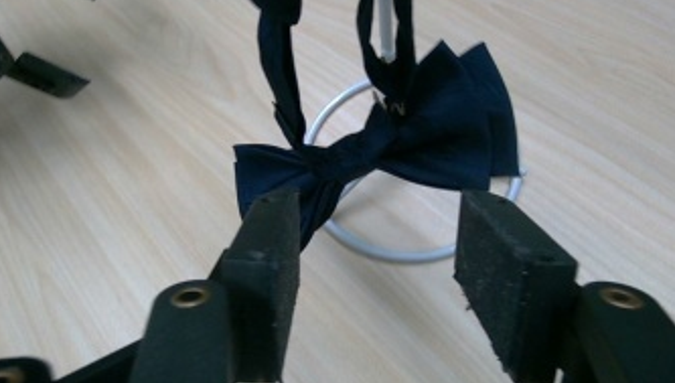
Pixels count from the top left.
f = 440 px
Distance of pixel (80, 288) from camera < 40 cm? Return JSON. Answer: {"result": true}
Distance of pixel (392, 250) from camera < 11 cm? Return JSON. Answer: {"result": false}
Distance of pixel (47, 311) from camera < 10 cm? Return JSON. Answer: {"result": false}
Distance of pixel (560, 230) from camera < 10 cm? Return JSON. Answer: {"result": false}
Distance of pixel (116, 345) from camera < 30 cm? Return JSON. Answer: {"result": true}
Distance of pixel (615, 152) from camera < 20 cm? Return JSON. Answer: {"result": false}
